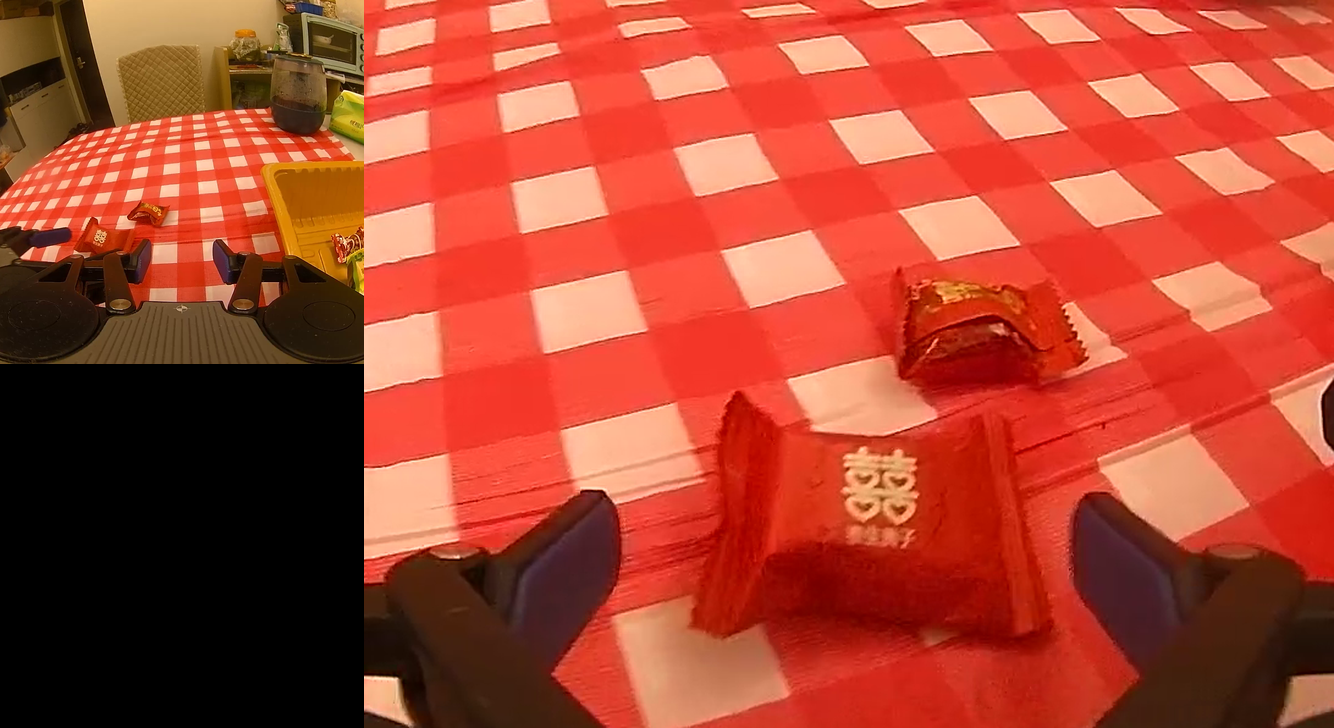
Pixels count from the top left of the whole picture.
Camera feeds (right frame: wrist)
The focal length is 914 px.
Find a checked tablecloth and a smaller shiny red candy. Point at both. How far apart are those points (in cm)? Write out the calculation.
Checked tablecloth: at (631, 196), depth ≈ 27.5 cm
Smaller shiny red candy: at (978, 330), depth ≈ 21.1 cm
Difference across the image ≈ 10.4 cm
Depth difference = 27.5 - 21.1 = 6.4 cm
Straight-line distance = √(difference across the image² + depth difference²) = √(10.4² + 6.4²) = 12.2 cm
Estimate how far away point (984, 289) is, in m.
0.220
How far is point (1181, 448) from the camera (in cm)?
20.3
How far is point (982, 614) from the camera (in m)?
0.163
